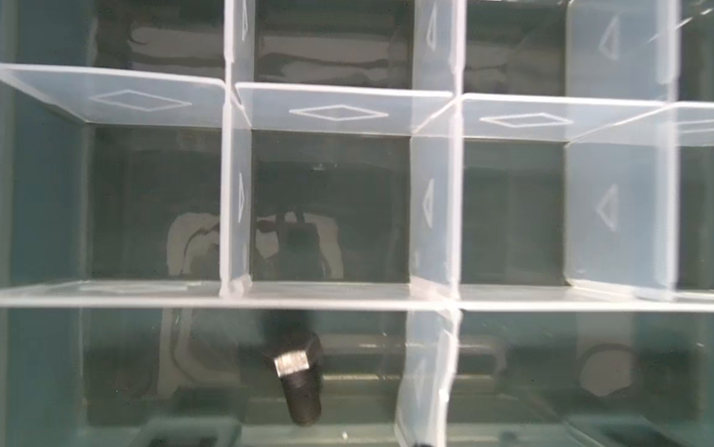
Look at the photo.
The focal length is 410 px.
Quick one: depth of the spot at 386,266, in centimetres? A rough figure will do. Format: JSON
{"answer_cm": 18}
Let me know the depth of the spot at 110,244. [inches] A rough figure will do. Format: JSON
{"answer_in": 7}
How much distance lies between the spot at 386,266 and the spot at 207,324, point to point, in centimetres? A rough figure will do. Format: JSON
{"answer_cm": 8}
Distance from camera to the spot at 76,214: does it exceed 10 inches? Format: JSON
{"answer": false}
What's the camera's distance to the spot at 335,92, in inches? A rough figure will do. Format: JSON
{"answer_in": 5}
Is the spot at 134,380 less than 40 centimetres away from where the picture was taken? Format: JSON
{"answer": true}
